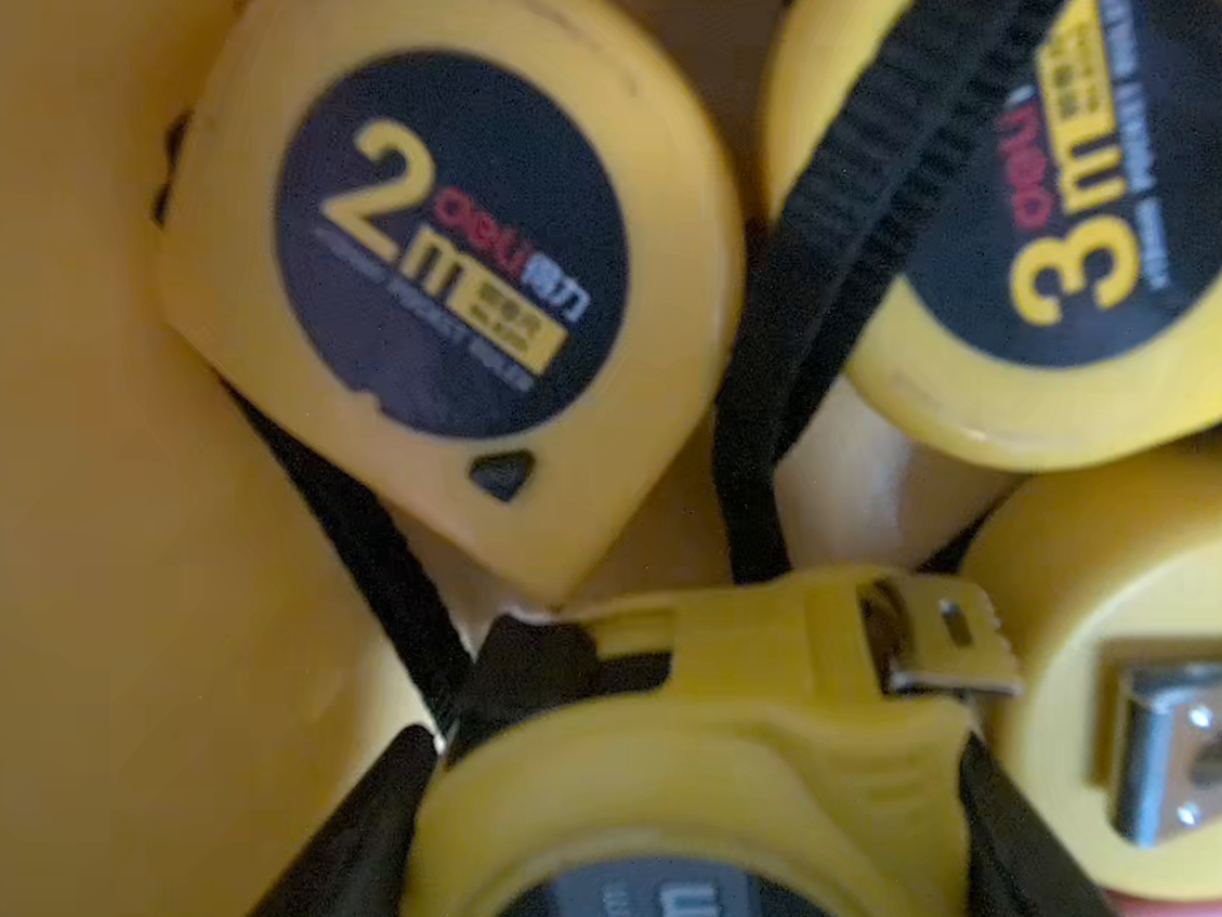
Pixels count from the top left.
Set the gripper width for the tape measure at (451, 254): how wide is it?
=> 2.3 inches
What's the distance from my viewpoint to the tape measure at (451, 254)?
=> 2.9 inches
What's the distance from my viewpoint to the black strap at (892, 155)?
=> 2.6 inches
